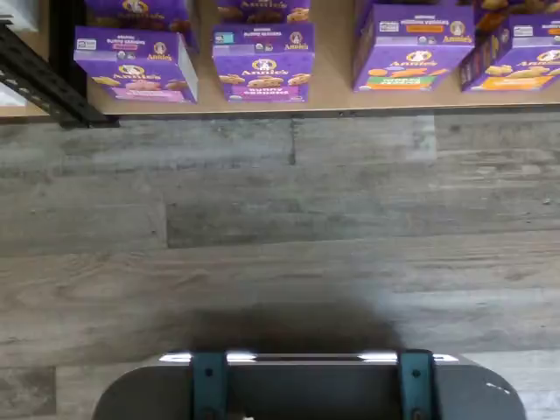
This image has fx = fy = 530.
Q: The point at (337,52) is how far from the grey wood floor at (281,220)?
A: 12.3 in.
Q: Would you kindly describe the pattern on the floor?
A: The floor has a greyish wood-grain pattern laid out in planks.
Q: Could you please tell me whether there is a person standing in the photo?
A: No, there is no person in view.
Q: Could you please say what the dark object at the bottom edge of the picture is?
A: Part of the robot's gripper
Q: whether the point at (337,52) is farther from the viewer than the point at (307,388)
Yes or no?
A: Yes.
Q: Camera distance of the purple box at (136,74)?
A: 29.7 in.
